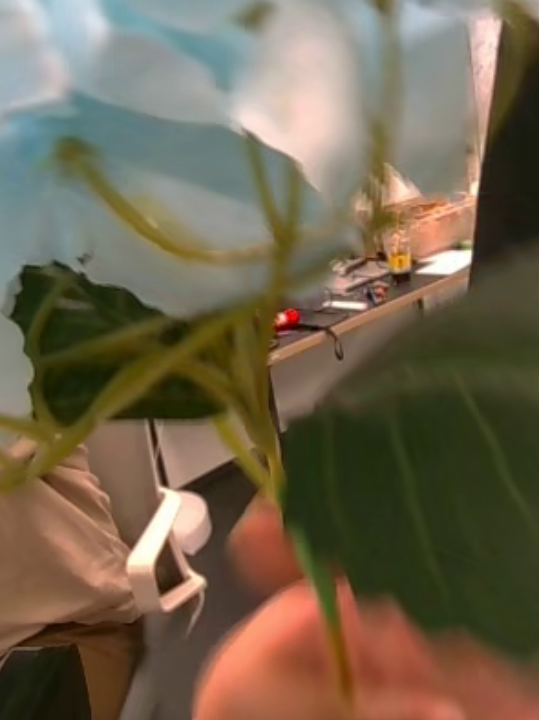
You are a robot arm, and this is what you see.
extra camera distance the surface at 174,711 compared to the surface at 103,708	0.63 m
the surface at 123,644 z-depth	1.23 m
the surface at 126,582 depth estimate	1.22 m
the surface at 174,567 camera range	1.39 m
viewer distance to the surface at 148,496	1.34 m
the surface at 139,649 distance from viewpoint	1.27 m
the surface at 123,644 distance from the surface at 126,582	0.11 m
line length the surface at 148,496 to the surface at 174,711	0.76 m
